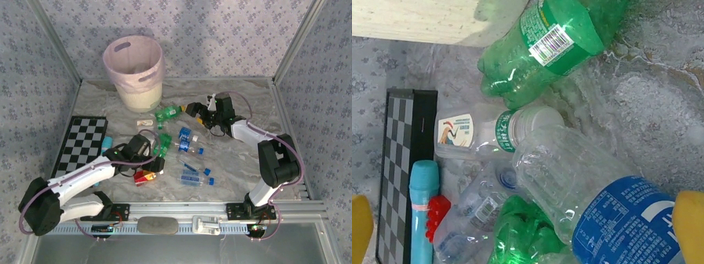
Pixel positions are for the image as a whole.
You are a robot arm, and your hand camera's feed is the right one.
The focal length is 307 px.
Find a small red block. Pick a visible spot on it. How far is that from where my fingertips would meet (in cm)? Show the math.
Where the fingertips would meet: at (523, 208), depth: about 9.3 cm
Small red block: at (435, 214), depth: about 45.0 cm
Forward = object depth - fingertip depth = 45.0 - 9.3 = 35.7 cm
Right of the fingertips: about -12.6 cm
Down from the fingertips: about 14.4 cm
Distance = sqrt(forward^2 + right^2 + down^2) = sqrt(35.7^2 + (-12.6)^2 + 14.4^2) = 40.5 cm
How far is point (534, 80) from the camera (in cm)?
24.3
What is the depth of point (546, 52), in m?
0.219
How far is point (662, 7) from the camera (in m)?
0.203
